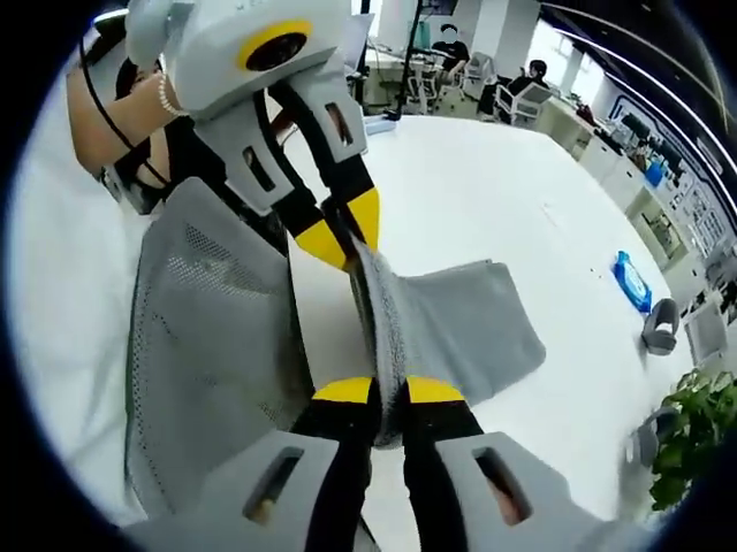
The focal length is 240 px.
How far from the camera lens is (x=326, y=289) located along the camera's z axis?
33.5 centimetres

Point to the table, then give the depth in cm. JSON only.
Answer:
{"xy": [484, 194], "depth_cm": 48.9}

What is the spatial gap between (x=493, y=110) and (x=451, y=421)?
3.427 m

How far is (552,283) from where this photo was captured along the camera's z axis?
37.5 centimetres

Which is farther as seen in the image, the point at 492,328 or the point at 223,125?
the point at 492,328

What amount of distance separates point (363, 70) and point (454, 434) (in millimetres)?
1074

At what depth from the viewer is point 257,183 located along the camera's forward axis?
0.110 meters

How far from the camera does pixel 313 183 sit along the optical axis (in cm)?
45.7

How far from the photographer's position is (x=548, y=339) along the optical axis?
313mm

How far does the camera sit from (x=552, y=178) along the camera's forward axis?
606mm

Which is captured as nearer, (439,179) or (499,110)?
(439,179)

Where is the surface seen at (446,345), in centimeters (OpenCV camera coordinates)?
(8.3, 9.8, 29.4)

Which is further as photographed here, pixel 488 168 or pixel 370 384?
pixel 488 168

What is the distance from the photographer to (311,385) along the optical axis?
27.1 centimetres

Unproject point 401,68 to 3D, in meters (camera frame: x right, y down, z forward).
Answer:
(0.175, -1.773, 1.609)

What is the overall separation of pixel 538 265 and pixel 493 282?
13.5 cm

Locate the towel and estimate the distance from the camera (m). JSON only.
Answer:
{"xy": [461, 327], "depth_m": 0.312}

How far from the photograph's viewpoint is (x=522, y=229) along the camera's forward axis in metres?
0.443

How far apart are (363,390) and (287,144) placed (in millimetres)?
634
